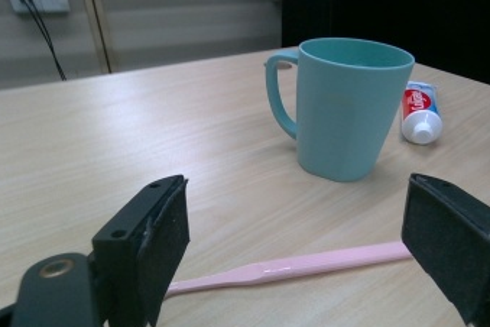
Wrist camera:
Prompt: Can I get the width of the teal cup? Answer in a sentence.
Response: It measures about 11.3 cm.

